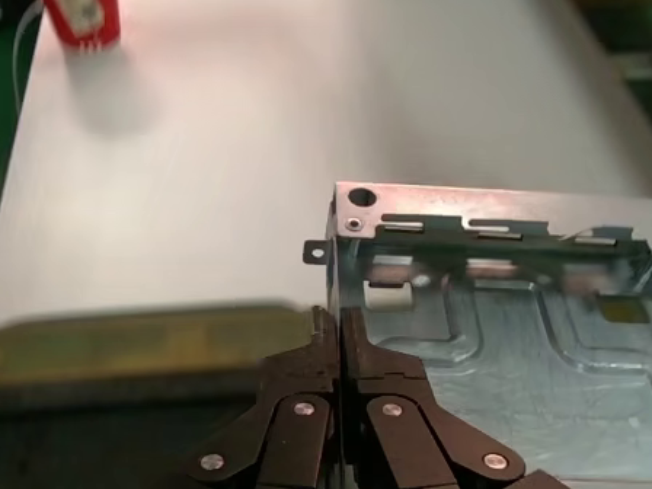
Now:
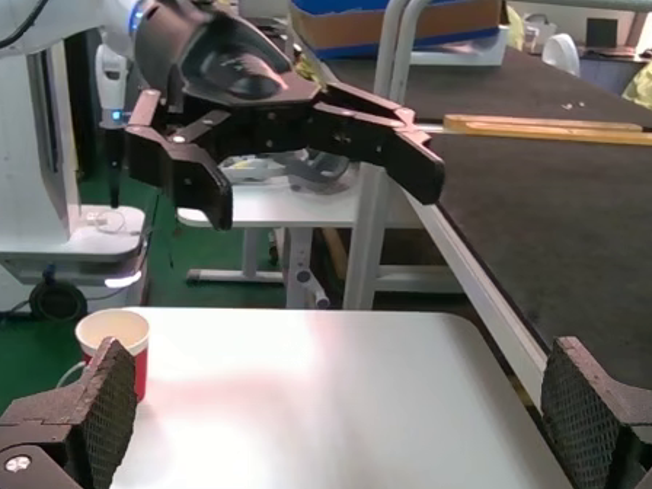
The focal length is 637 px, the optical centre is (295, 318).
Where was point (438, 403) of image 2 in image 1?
[486, 32]
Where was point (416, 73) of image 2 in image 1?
out of view
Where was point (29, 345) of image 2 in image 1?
[8, 55]
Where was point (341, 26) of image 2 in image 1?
out of view
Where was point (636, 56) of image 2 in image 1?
out of view
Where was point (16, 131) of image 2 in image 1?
out of view
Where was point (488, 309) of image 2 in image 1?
out of view
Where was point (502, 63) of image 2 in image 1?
out of view
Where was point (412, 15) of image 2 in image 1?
out of view
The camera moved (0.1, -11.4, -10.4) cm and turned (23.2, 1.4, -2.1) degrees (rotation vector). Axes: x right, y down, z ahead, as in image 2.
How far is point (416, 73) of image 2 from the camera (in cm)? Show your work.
Same point in image 1: out of view, so can't triangulate
Depth ≈ 154.5 cm
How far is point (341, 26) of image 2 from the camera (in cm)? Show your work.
Same point in image 1: out of view, so can't triangulate
Depth ≈ 159.9 cm
